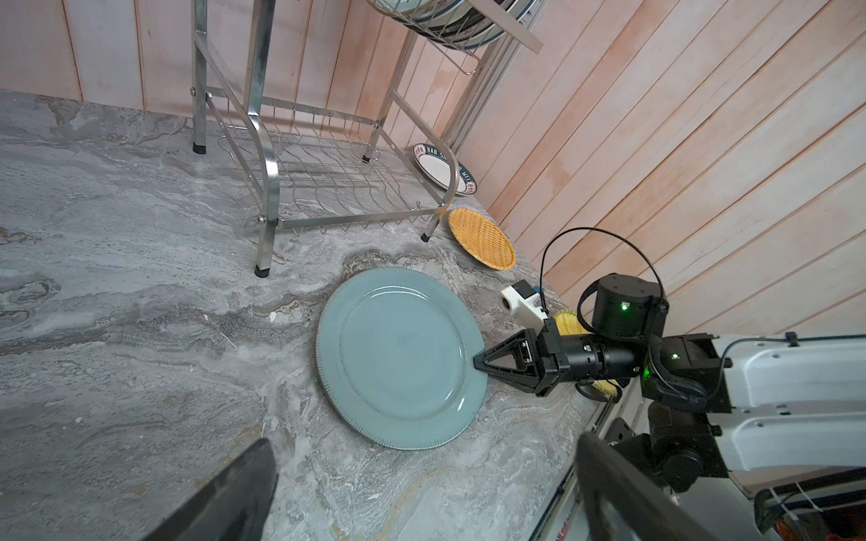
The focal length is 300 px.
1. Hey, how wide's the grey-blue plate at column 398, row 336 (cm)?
It measures about 20.7cm.
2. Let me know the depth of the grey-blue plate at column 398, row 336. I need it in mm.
I'd estimate 406mm.
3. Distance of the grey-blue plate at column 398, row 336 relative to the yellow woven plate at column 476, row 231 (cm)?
It's about 36.2cm.
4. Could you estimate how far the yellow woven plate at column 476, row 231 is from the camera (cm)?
Around 68.8cm.
